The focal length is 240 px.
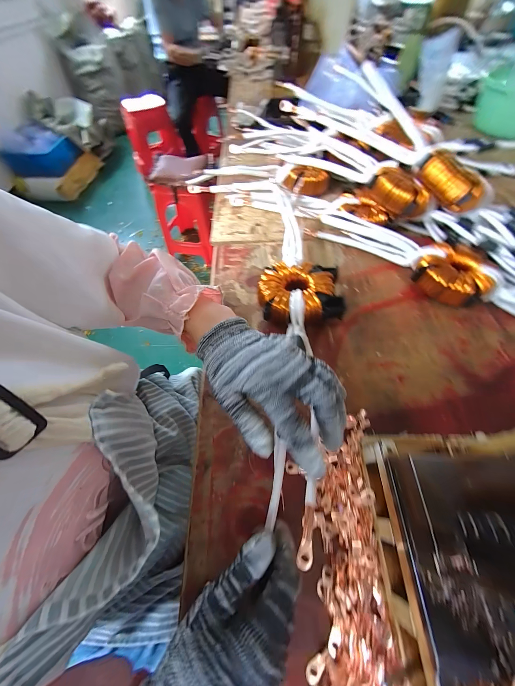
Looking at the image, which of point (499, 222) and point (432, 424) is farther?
point (499, 222)

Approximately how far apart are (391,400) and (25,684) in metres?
0.389

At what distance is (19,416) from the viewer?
13.3 centimetres

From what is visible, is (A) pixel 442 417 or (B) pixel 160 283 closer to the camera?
(B) pixel 160 283

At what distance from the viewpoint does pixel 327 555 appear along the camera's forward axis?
0.242 meters

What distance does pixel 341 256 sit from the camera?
486 millimetres

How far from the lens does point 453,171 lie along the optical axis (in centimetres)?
37.6

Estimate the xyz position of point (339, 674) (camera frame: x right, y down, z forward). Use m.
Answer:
(0.069, 0.276, 0.199)

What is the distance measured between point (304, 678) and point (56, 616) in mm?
214

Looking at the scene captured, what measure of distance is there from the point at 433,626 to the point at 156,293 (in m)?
0.355

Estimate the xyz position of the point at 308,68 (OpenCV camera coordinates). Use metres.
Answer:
(0.219, -1.185, 1.028)

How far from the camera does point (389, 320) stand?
15.69 inches

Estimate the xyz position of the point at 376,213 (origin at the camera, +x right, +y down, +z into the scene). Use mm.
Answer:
(243, -263, 484)

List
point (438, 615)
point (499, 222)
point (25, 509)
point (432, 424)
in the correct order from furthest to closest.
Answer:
1. point (499, 222)
2. point (432, 424)
3. point (438, 615)
4. point (25, 509)

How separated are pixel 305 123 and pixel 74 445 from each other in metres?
0.783

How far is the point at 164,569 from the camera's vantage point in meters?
0.318

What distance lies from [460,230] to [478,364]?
24.4cm

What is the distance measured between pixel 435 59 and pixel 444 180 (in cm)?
92.3

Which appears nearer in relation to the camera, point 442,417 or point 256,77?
point 442,417

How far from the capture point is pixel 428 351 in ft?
1.208

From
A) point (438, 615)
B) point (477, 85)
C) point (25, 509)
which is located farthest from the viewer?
point (477, 85)

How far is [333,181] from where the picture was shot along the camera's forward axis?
0.622m

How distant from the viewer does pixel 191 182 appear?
636mm
